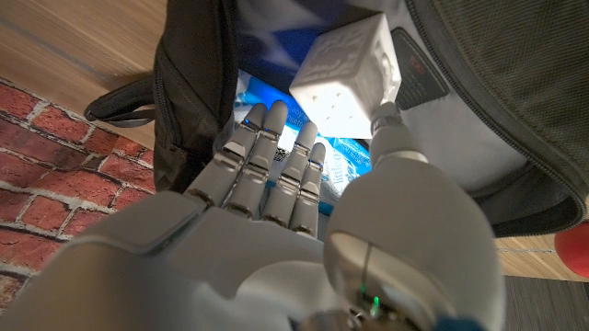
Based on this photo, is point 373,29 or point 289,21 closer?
point 373,29

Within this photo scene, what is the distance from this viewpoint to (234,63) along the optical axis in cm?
12.8

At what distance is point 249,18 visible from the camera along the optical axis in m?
0.141

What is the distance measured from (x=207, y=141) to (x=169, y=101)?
0.041m

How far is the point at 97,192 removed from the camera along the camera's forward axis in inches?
19.06

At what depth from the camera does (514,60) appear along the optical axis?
10.1 centimetres

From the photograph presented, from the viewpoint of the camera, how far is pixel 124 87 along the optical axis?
1.045 feet

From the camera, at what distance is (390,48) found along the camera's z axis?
0.119m

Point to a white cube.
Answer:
[348,75]

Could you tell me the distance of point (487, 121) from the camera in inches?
4.48

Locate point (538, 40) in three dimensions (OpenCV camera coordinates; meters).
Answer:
(0.116, -0.059, 0.098)

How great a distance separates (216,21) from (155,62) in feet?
0.260

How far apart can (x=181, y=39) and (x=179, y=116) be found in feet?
0.226

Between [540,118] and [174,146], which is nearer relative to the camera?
[540,118]

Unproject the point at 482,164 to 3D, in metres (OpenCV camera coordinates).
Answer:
(0.153, -0.007, 0.169)

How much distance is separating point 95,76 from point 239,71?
0.373m

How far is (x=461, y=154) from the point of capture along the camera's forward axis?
0.169 meters

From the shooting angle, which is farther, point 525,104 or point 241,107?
point 241,107
